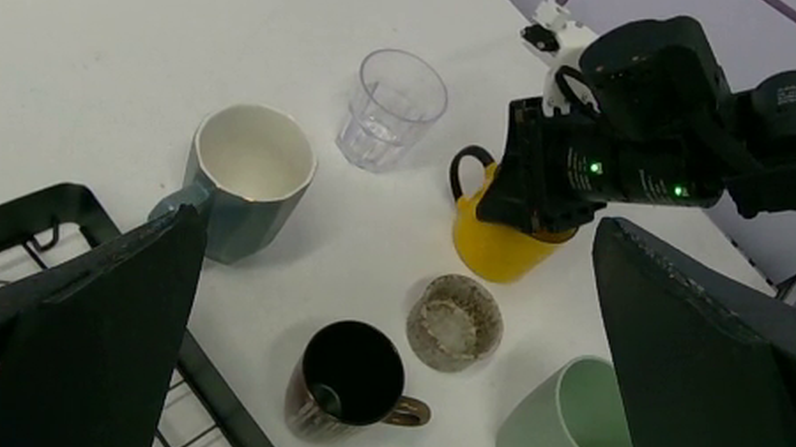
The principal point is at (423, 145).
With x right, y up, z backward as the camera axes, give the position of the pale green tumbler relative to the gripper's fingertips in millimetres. 97, -171, -297
